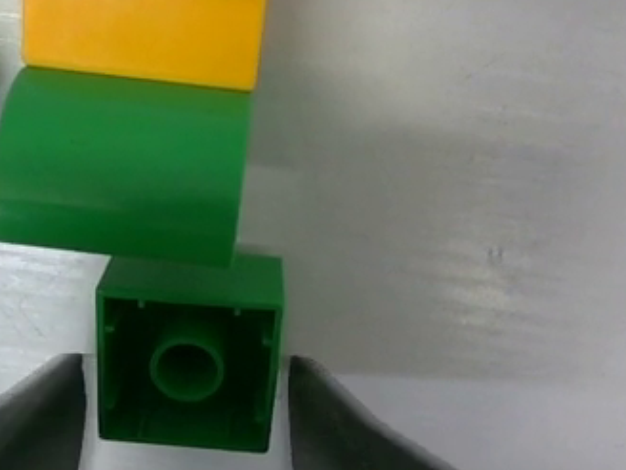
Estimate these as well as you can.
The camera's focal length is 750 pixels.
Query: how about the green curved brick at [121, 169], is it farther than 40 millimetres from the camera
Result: Yes
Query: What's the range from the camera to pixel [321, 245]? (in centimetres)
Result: Approximately 14.4 centimetres
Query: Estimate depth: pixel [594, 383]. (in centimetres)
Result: Approximately 15.9 centimetres
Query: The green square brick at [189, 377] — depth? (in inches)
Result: Approximately 5.2 inches
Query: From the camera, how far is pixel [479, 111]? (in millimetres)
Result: Approximately 136 millimetres
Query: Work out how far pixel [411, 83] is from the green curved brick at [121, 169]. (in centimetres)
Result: Approximately 6.1 centimetres
